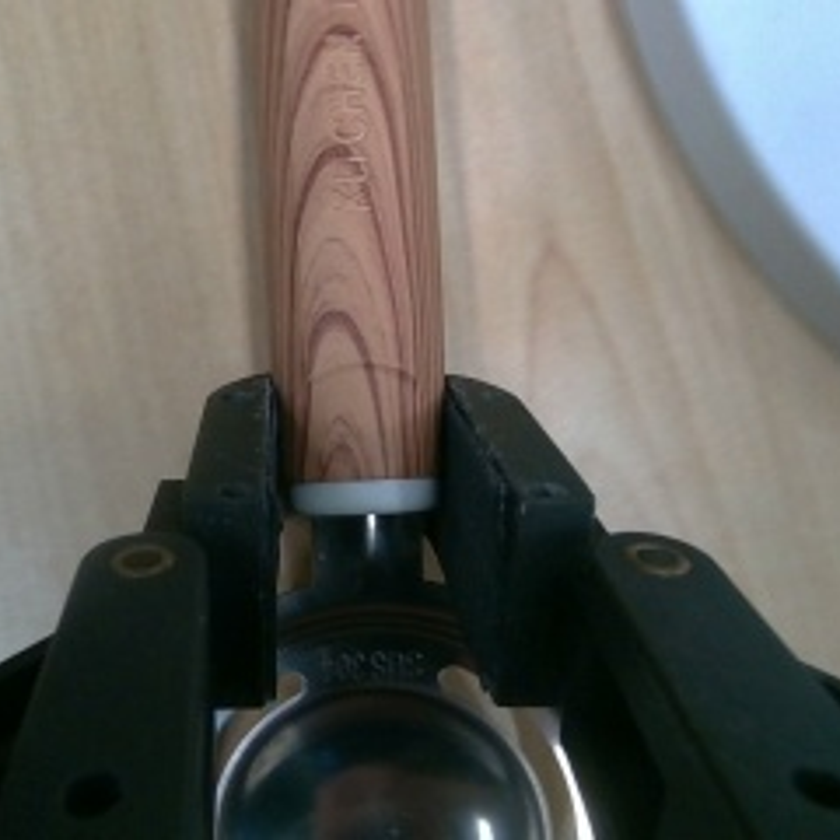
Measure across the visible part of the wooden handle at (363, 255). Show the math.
True size ≈ 1.9 cm
Endpoints: (271, 259), (435, 252)
Size in pixels = √((435 − 271)² + (259 − 252)²) = 164 px
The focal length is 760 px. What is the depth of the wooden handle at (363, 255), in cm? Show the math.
Depth = focal length × true size ÷ size in pixels = 760 × 1.9 ÷ 164 = 8.8 cm
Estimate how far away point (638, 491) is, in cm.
11.1
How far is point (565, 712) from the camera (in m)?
0.075
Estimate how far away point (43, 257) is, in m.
0.110
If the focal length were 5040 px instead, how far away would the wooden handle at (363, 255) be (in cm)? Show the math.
Depth = focal length × true size ÷ size in pixels = 5040 × 1.9 ÷ 164 = 58.4 cm
